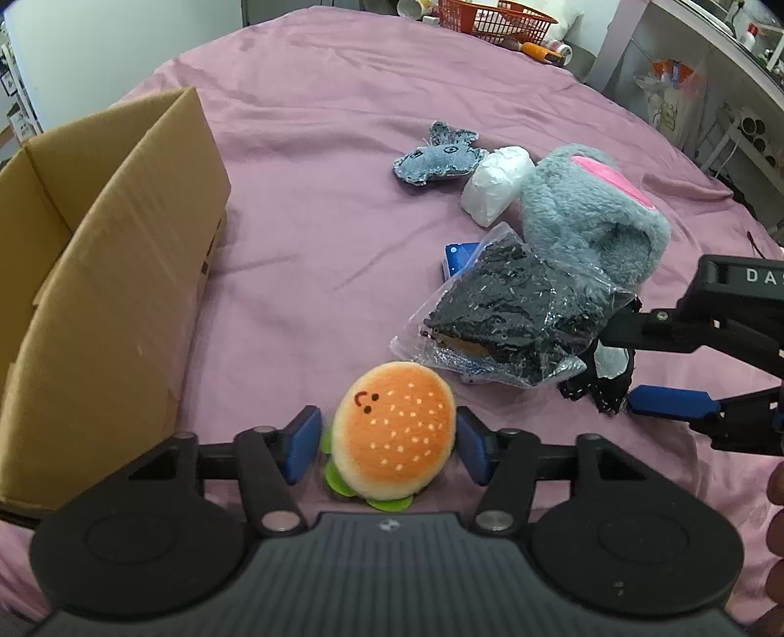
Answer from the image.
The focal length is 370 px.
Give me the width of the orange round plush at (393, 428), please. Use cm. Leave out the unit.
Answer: 4.4
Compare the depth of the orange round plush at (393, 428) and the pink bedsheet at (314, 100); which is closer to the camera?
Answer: orange round plush
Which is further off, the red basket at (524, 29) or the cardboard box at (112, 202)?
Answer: red basket
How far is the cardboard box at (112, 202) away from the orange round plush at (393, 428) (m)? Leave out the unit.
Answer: 0.124
